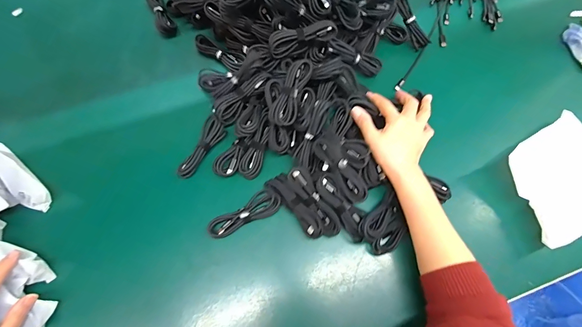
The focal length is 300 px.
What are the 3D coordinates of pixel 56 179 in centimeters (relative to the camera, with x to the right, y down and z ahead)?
(-36.8, 2.5, 47.2)

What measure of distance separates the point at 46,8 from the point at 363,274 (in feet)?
2.593

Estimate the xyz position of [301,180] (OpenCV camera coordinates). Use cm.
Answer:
(1.6, 2.5, 44.1)

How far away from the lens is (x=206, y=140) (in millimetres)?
490

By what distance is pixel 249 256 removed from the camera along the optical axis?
0.460m

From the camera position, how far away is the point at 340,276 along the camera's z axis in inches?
17.20

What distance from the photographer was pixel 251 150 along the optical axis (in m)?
0.483

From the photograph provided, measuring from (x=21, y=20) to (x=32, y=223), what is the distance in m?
0.416

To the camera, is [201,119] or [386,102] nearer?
[386,102]

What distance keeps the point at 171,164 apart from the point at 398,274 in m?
0.394

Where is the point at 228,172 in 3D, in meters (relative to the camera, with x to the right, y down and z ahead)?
(-0.098, 0.014, 0.474)

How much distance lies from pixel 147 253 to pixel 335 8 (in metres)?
0.508

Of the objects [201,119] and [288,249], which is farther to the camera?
[201,119]

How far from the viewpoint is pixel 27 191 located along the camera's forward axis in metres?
0.446

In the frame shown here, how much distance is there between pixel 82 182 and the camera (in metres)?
0.481

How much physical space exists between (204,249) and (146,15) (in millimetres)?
486

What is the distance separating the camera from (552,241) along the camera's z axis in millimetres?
420

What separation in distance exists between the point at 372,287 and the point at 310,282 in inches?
3.53

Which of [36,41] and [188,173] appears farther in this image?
[36,41]

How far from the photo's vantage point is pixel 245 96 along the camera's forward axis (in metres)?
0.496

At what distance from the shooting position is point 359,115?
1.528ft
